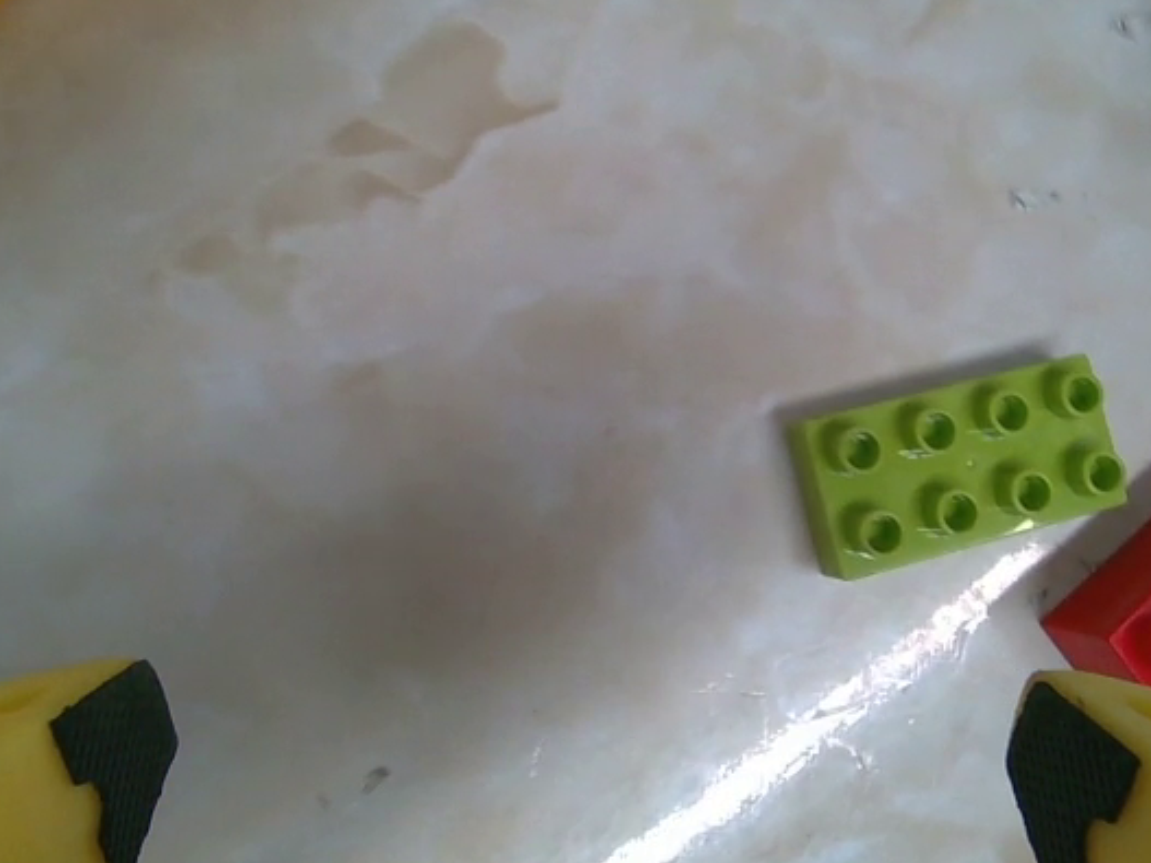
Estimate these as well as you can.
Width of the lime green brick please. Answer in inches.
Around 1.2 inches.

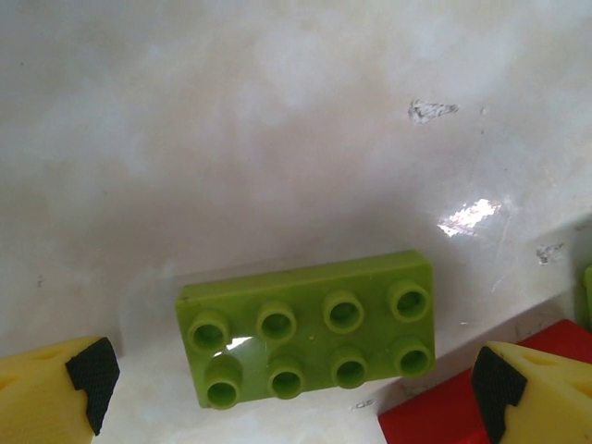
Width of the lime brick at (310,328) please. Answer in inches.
Around 1.3 inches.

